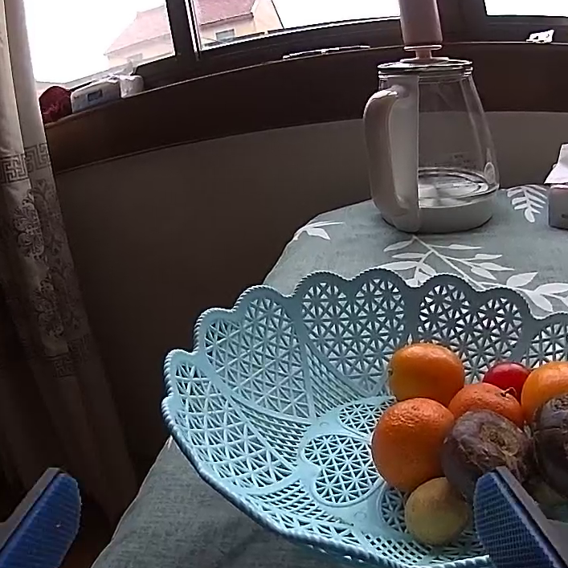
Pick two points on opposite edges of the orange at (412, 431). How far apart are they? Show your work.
True span ~ 4.0 cm
Edges: (398, 489), (421, 397)
Span in pixels = sqrt((421 - 398)**2 + (489 - 397)**2) = 95 px
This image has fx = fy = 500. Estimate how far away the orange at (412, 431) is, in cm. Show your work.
Depth = focal length * true span / span in pixels = 500 * 4.0 / 95 = 21.1 cm
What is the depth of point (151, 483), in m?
0.247
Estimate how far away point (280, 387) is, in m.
0.266
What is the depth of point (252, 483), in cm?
19.8
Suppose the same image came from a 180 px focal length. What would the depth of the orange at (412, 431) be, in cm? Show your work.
Depth = focal length * true span / span in pixels = 180 * 4.0 / 95 = 7.6 cm
